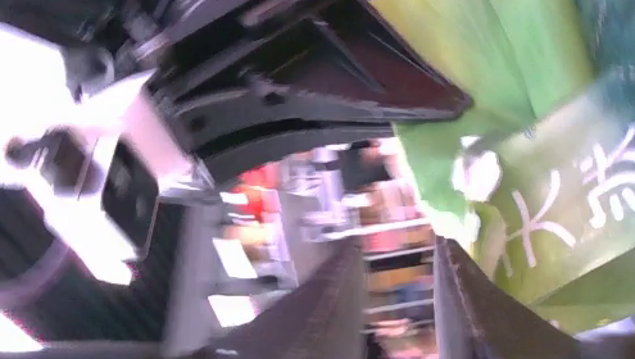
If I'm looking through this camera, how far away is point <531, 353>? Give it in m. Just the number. 0.068
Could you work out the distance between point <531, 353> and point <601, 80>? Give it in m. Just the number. 0.150
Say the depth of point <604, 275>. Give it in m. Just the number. 0.161
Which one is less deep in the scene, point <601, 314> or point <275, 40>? point <601, 314>
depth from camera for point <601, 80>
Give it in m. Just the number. 0.185
